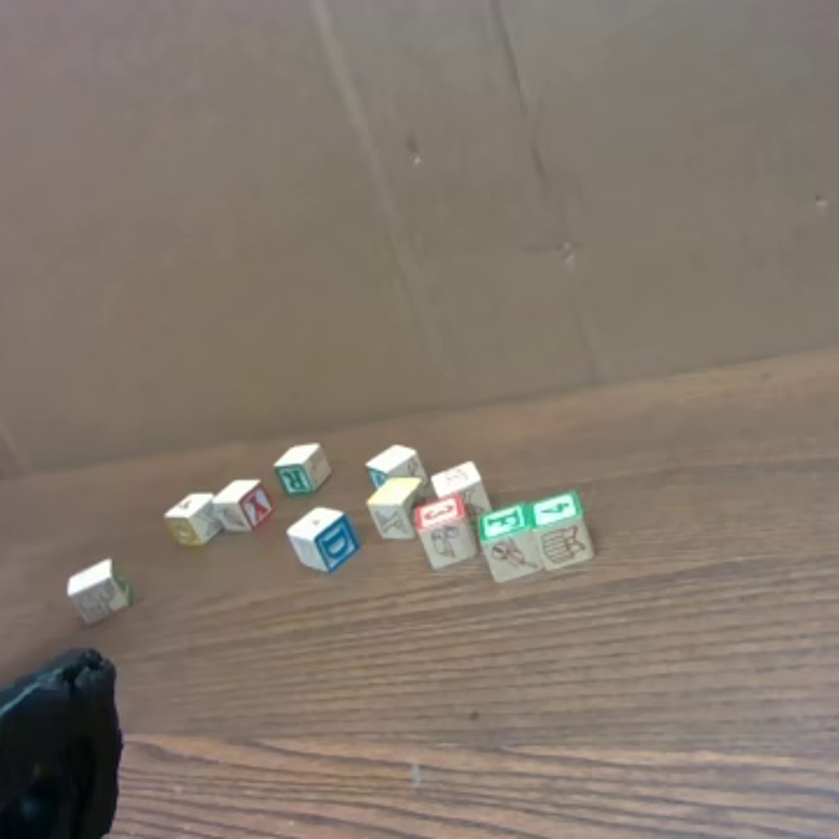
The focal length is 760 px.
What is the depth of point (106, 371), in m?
0.84
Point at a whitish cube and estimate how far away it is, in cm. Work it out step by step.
Pixel: (322, 537)
Edge pixels: (310, 512), (337, 566)
Apparent span = √((337 − 310)² + (566 − 512)²) = 60 px
Physical span ≈ 4.1 cm
Depth = focal length × physical span / apparent span = 760 × 4.1 / 60 = 51.9 cm
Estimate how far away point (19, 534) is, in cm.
75.2
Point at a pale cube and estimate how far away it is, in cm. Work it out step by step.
Pixel: (509, 544)
Edge pixels: (502, 511), (518, 577)
Apparent span = √((518 − 502)² + (577 − 511)²) = 68 px
Physical span ≈ 3.9 cm
Depth = focal length × physical span / apparent span = 760 × 3.9 / 68 = 43.6 cm
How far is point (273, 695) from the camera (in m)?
0.41
